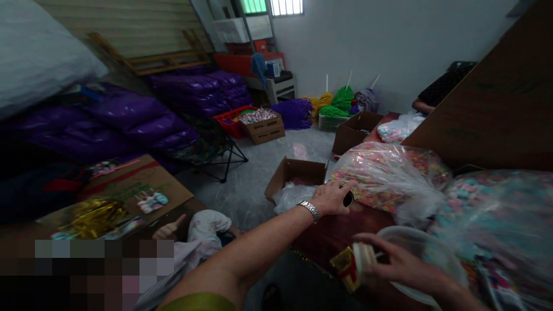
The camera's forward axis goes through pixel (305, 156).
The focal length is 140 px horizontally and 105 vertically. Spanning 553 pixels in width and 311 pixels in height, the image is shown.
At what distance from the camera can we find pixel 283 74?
1869 mm

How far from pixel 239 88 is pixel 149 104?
103.9 cm

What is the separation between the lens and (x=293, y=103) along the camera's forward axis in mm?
1910

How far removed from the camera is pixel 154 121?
41.08 inches

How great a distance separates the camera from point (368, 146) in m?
0.662

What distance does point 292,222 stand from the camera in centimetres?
24.8

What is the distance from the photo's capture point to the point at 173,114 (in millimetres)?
1100

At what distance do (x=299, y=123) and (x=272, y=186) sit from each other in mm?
1314

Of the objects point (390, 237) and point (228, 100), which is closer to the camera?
point (390, 237)

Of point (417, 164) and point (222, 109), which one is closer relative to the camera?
point (417, 164)

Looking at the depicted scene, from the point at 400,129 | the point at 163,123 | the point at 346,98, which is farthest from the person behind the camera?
the point at 346,98

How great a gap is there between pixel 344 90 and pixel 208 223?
2.032 meters

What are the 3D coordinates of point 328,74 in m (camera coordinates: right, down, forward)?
(0.281, -1.330, 1.703)

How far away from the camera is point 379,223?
43.4 cm

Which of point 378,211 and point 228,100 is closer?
point 378,211

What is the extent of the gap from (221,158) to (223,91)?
42.45 inches

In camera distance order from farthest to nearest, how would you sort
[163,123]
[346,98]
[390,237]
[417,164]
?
[346,98]
[163,123]
[417,164]
[390,237]

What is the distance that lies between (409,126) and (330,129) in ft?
4.066

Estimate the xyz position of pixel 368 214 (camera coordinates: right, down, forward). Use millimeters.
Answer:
(208, 259, 456)

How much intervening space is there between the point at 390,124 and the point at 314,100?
5.262 ft

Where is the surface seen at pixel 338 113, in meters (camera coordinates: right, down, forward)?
(0.384, -0.649, 1.625)

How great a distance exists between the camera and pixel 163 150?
111.0 centimetres

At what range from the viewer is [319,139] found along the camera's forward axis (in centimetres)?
179.7
